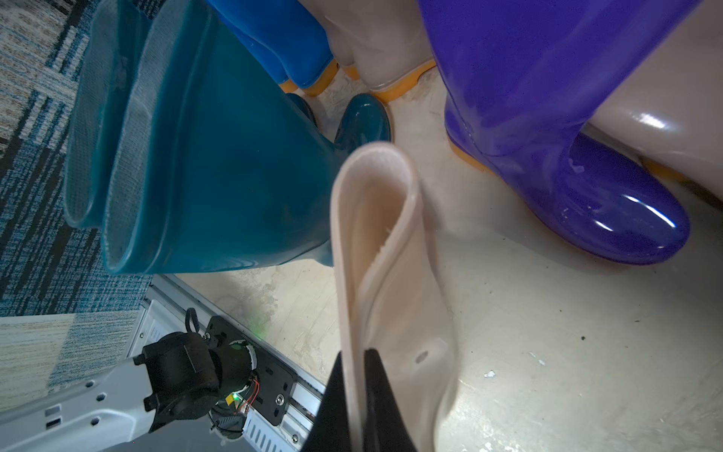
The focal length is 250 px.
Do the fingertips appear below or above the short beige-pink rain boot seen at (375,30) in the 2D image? below
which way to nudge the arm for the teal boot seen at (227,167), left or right left
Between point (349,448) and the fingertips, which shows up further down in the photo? point (349,448)
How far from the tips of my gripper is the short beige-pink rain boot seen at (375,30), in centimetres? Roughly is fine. 34
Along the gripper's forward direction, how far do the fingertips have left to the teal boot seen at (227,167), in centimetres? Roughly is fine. 10
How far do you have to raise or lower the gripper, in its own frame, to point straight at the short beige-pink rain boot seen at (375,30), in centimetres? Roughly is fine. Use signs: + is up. 14
